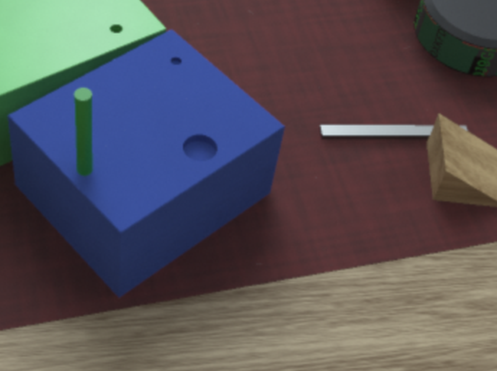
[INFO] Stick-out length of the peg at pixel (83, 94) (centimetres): 5.7
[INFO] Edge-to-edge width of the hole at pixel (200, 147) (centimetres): 1.9
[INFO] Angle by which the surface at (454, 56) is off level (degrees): 90
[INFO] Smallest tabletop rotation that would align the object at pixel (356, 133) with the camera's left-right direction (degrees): 6
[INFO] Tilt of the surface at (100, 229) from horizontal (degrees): 90
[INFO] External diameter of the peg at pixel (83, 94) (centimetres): 0.8
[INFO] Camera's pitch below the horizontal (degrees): 52
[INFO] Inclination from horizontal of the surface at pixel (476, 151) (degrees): 31
